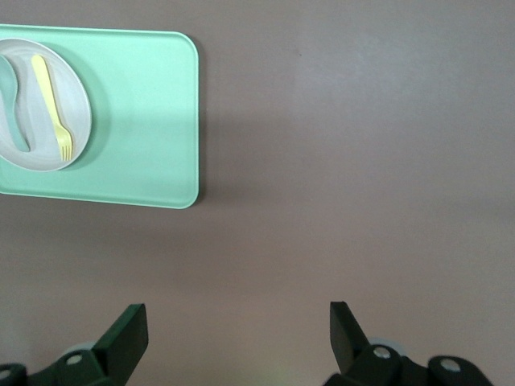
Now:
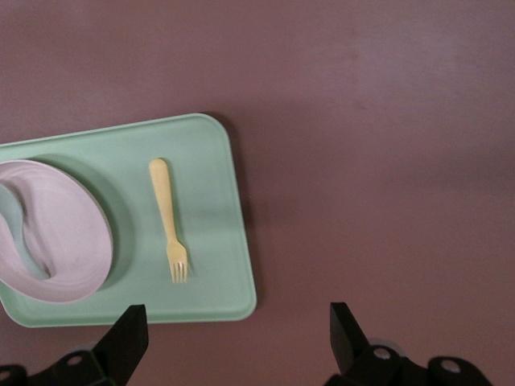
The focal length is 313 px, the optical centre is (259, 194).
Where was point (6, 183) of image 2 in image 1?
[7, 59]
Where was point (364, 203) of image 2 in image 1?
[291, 129]
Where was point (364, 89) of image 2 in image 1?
[304, 40]
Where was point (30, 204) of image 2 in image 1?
[24, 82]
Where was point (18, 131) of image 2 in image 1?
[26, 17]
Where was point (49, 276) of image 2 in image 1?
[29, 149]
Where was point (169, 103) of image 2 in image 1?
[158, 21]
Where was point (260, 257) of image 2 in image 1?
[206, 161]
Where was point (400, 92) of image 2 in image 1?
[328, 48]
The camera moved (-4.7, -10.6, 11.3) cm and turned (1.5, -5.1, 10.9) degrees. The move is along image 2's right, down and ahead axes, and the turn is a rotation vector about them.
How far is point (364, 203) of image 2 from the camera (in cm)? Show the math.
Match in image 1: (291, 129)
Lens distortion: small
Corrected for the turn = (291, 129) rotated by (-1.5, 5.1, -10.9) degrees = (307, 129)
Parallax in y = 129 - 203 = -74 px
Pixels from centre = 129 - 194 = -65 px
Depth = (focal length · move down - pixels from centre · move ahead) / parallax = (313 · (-10.6) - (-65) · 11.3) / (-74) = (-3317.8 - (-734.5)) / (-74) = -2583.3 / (-74) = 34.9 cm
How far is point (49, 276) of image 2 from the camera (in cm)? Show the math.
Match in image 1: (29, 149)
Lens distortion: small
Corrected for the turn = (29, 149) rotated by (-1.5, 5.1, -10.9) degrees = (66, 199)
Parallax in y = 199 - 276 = -77 px
Pixels from centre = 199 - 194 = 5 px
Depth = (focal length · move down - pixels from centre · move ahead) / parallax = (313 · (-10.6) - 5 · 11.3) / (-77) = (-3317.8 - 56.5) / (-77) = -3374.3 / (-77) = 43.8 cm
